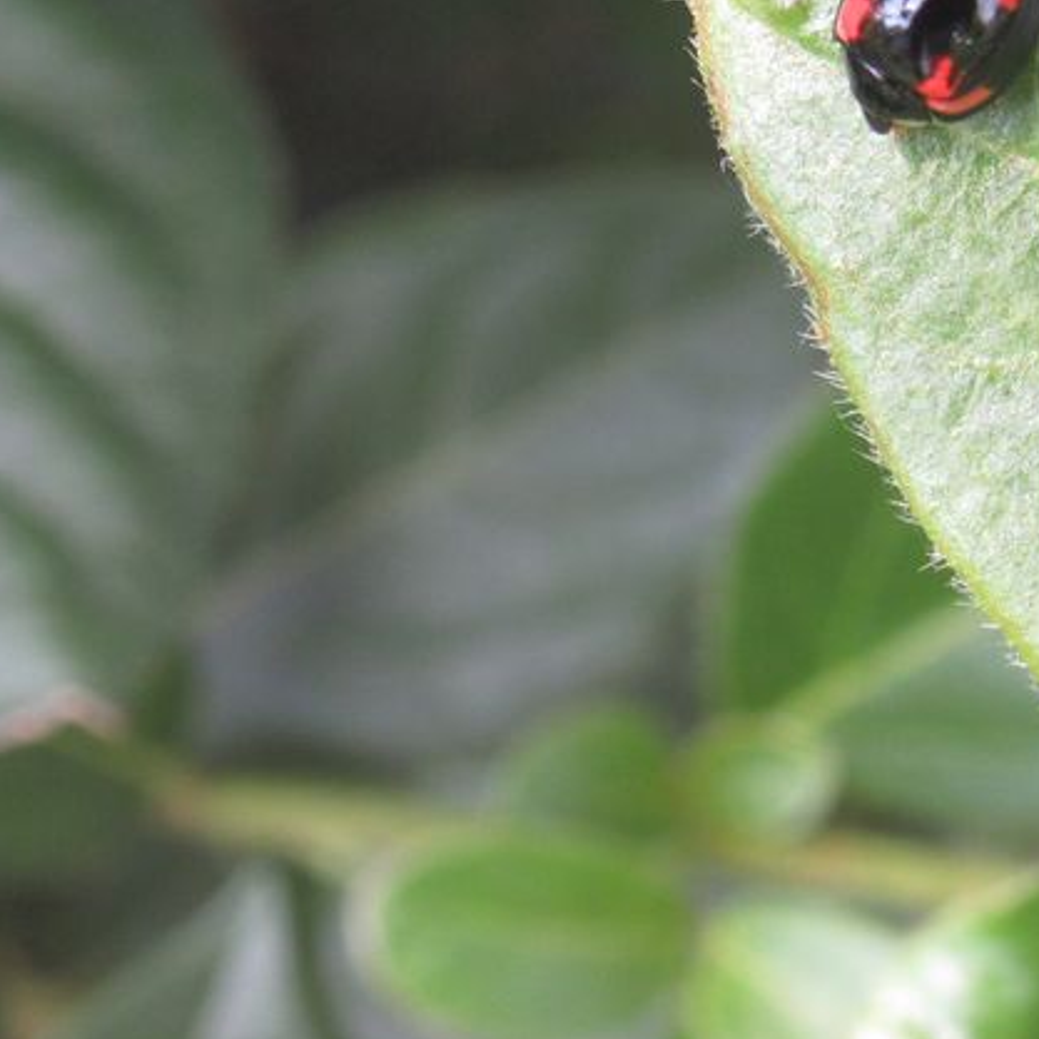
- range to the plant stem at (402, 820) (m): 0.113
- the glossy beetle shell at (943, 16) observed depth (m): 0.064
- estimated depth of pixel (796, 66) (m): 0.065
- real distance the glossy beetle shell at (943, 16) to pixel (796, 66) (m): 0.003
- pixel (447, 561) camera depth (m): 0.123
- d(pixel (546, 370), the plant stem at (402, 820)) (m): 0.019
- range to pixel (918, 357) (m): 0.064
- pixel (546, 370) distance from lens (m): 0.123
